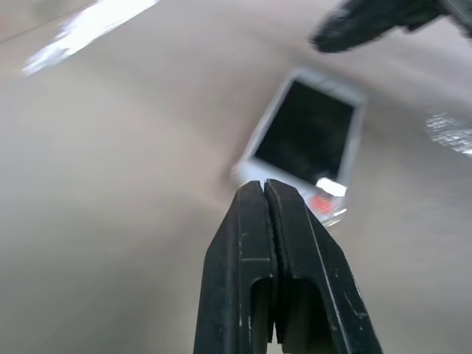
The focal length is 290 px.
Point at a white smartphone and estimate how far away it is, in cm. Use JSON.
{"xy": [332, 112], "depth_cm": 21.1}
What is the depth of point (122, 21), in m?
0.228
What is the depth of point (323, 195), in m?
0.166
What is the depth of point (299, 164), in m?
0.175
